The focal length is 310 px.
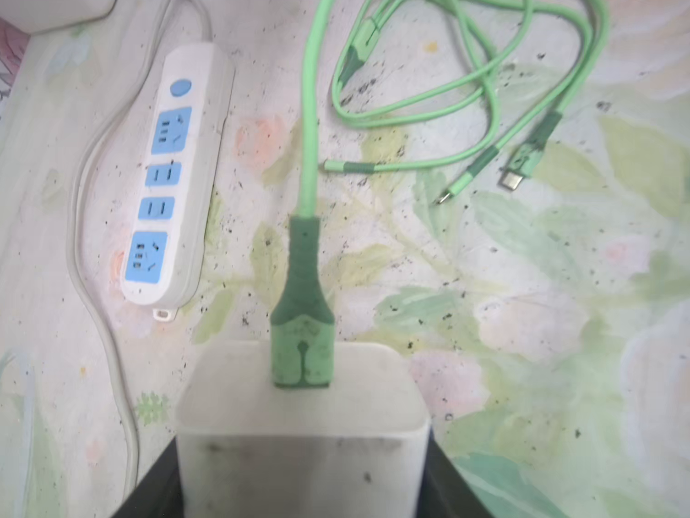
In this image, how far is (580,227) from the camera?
0.547 ft

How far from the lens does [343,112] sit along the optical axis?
208 mm

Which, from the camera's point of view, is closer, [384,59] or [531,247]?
[531,247]

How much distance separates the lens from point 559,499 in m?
0.151

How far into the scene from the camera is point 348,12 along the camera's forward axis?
23.0 centimetres

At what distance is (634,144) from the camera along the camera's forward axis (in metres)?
0.168

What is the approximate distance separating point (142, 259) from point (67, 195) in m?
0.184

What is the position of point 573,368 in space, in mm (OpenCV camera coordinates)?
(102, 47, 158)

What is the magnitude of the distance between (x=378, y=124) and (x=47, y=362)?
1.145ft

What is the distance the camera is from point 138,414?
0.218m

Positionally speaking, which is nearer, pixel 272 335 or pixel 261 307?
pixel 272 335

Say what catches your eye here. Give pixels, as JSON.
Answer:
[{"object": "green cable", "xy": [309, 153]}]

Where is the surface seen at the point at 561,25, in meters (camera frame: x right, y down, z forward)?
(0.118, -0.121, 0.186)

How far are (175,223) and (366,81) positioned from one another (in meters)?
0.162

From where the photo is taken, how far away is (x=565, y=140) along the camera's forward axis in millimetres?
175

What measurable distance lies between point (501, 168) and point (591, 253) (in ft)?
0.185

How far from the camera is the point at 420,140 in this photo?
0.643ft

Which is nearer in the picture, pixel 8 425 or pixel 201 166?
pixel 201 166
